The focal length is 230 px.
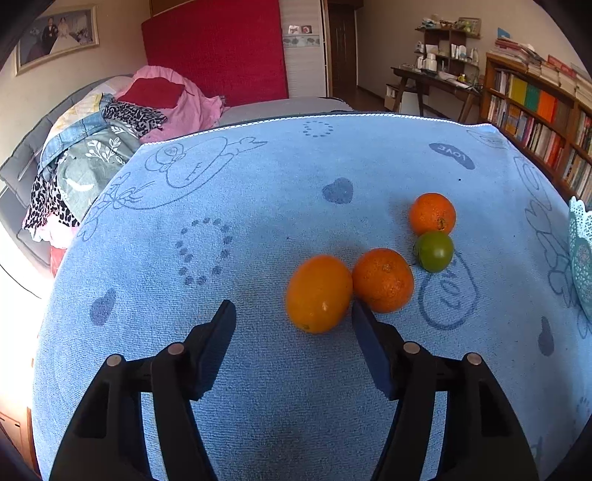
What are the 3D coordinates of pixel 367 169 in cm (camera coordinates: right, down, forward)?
(7.8, -7.7, 23.2)

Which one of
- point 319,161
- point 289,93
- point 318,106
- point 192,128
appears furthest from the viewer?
point 289,93

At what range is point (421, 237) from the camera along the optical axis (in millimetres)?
143

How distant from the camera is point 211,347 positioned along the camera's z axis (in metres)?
0.077

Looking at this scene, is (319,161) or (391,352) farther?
(319,161)

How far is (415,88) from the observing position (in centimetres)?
200.4

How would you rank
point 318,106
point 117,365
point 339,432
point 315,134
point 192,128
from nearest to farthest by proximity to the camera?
point 117,365
point 339,432
point 315,134
point 192,128
point 318,106

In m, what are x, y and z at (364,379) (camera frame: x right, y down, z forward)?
(0.038, 0.076, 0.105)

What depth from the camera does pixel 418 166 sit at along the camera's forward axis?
23.7 centimetres

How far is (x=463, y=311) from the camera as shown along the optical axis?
0.123m

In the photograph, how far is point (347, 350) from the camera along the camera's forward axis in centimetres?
11.7

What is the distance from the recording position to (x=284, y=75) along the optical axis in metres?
2.271

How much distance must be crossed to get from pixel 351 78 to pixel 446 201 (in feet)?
18.124

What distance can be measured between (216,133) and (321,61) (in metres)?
3.134

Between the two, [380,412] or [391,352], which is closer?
[391,352]

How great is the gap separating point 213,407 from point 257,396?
0.086 feet

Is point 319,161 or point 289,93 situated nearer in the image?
point 319,161

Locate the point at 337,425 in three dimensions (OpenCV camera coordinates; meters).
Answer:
(0.022, 0.097, 0.089)

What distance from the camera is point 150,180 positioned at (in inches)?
9.64

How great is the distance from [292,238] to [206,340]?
108mm

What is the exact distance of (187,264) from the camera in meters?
0.160

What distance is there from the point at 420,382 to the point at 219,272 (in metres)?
0.139

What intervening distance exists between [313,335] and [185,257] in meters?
0.113
